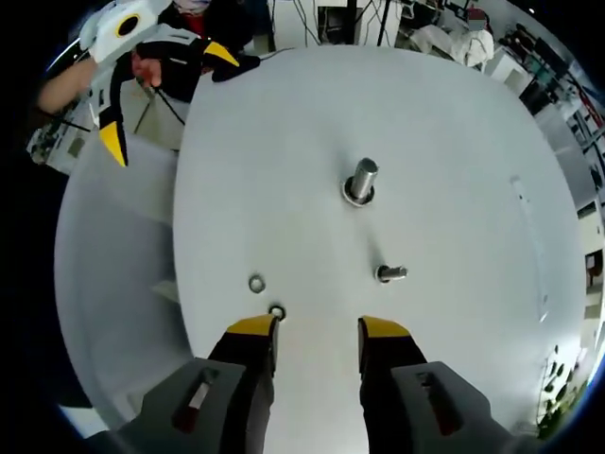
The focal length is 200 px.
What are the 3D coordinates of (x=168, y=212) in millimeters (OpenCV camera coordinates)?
(-212, -30, 248)

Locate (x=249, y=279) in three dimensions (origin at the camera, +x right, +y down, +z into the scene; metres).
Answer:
(-0.065, 0.051, 0.206)

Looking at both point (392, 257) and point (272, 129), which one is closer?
point (392, 257)

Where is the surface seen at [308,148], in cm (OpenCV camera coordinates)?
(-0.1, -10.9, 24.4)

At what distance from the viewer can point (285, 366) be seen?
0.180 m

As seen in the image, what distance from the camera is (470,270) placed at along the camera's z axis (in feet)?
0.630

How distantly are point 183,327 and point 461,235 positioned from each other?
1.231 ft

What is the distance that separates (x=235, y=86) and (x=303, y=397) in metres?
0.507

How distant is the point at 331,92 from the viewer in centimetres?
27.4

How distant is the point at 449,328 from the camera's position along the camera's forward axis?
17.6cm

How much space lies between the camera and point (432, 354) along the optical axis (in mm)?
170

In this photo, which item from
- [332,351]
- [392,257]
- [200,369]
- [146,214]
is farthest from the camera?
[146,214]

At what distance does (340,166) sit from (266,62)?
333 millimetres

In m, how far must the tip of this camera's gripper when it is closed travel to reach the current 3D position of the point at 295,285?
0.079

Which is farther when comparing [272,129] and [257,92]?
[257,92]

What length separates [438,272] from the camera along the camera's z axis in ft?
0.640

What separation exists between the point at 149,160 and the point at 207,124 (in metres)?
0.115

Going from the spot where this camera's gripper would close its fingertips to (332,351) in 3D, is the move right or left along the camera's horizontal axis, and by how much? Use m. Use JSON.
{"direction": "right", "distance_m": 0.020}

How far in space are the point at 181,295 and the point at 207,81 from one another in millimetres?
442

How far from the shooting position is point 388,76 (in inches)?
11.37

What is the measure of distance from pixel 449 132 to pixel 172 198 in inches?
18.34

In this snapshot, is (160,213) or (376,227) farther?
(160,213)

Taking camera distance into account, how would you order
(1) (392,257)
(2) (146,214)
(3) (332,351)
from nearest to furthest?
(3) (332,351) → (1) (392,257) → (2) (146,214)

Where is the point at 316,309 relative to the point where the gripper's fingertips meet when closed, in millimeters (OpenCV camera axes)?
(3, 18, 69)

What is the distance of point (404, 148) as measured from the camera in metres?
0.239

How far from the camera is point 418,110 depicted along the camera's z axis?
26.0 cm

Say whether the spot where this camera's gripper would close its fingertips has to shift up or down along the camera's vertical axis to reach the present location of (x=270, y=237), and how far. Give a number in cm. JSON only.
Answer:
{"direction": "up", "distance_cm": 5.5}
